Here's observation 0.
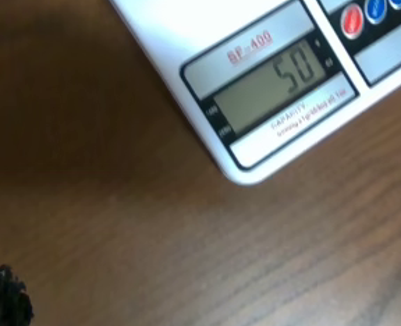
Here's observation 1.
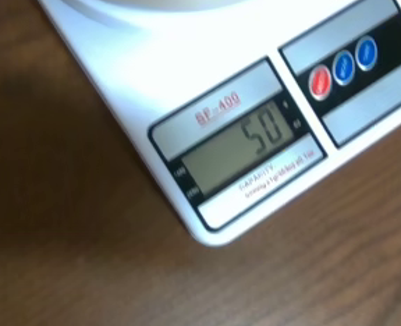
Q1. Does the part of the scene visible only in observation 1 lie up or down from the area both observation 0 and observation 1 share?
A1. up

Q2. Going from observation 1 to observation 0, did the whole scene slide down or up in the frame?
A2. up

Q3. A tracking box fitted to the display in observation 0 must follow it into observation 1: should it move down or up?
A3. down

